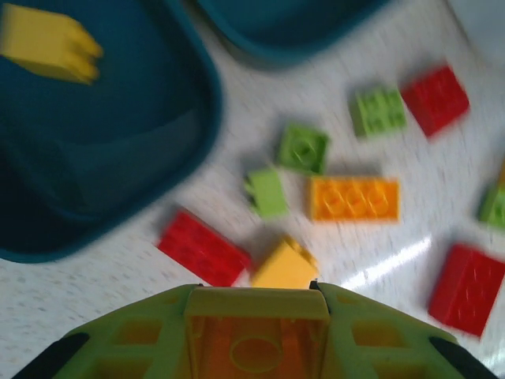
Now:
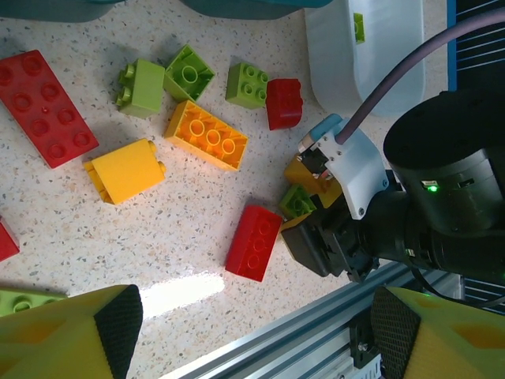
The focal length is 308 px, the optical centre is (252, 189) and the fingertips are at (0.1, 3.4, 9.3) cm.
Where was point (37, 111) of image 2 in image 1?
[199, 257]
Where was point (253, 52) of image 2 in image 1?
[370, 63]
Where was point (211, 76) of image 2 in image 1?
[327, 138]
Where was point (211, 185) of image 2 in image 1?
[376, 238]
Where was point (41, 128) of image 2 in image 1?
[207, 267]
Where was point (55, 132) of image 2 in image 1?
[217, 265]
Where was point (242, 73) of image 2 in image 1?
[363, 109]
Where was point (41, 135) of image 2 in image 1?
[209, 272]
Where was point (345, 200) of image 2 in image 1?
out of view
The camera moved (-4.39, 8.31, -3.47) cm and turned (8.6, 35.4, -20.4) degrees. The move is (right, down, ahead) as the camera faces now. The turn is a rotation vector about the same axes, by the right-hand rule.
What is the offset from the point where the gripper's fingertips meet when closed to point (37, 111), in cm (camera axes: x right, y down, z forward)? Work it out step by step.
In image 1: (199, 257)
Lens distortion: small
Corrected for the turn = (199, 257) rotated by (-8.6, -35.4, 20.4) degrees = (-113, 270)
Parallax in y = 270 − 111 = 159 px
Pixels from centre = 270 − 189 = 81 px
Depth = (focal length × move down − pixels from centre × move ahead) ÷ parallax = (308 × 8.31 − 81 × (-3.47)) ÷ 159 = (2559.48 − (-281.07)) ÷ 159 = 2840.55 ÷ 159 = 17.9 cm
Right of the camera ≈ -12.7 cm
Down from the camera ≈ -4.5 cm
From the fingertips = (right, down, depth) − fingertips = (-12.7, -4.5, 17.9) − (0.1, 3.4, 9.3) = (-12.8, -7.9, 8.6) cm
Is that point where the fingertips would close? no
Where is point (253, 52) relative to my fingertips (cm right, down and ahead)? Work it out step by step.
In image 1: (370, 63)
Lens distortion: small
Corrected for the turn = (370, 63) rotated by (-8.6, -35.4, 20.4) degrees = (201, 132)
Parallax in y = 132 − 52 = 80 px
Pixels from centre = 132 − 189 = -57 px
Depth = (focal length × move down − pixels from centre × move ahead) ÷ parallax = (308 × 8.31 − (-57) × (-3.47)) ÷ 80 = (2559.48 − 197.79) ÷ 80 = 2361.69 ÷ 80 = 29.5 cm
Right of the camera = (x − centre x) × depth ÷ focal length = (253 − 252) × 29.5 ÷ 308 = 0.1 cm
Down from the camera = (y − centre y) × depth ÷ focal length = (52 − 189) × 29.5 ÷ 308 = -13.1 cm
From the fingertips = (right, down, depth) − fingertips = (0.1, -13.1, 29.5) − (0.1, 3.4, 9.3) = (0.0, -16.5, 20.2) cm
Is that point where the fingertips would close? no
